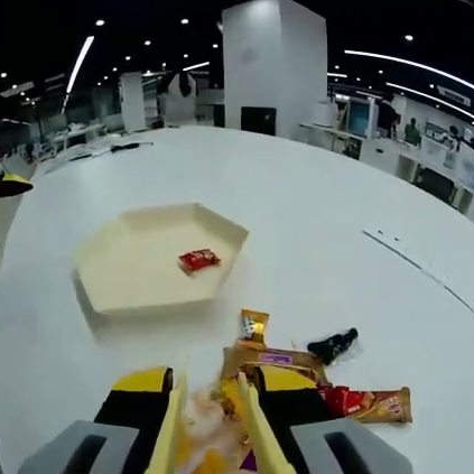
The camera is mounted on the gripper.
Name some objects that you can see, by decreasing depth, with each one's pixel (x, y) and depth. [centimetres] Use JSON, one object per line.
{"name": "white pillar", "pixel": [131, 89], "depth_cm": 450.0}
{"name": "beige octagonal tray", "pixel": [129, 265], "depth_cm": 28.9}
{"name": "red snack bar", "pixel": [191, 262], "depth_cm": 27.0}
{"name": "brown snack wrapper", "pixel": [252, 323], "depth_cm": 21.1}
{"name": "black wrapped candy", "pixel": [327, 350], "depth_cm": 18.3}
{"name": "brown snack wrapper", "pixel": [239, 358], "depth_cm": 18.1}
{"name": "red snack bar", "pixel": [393, 406], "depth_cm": 12.6}

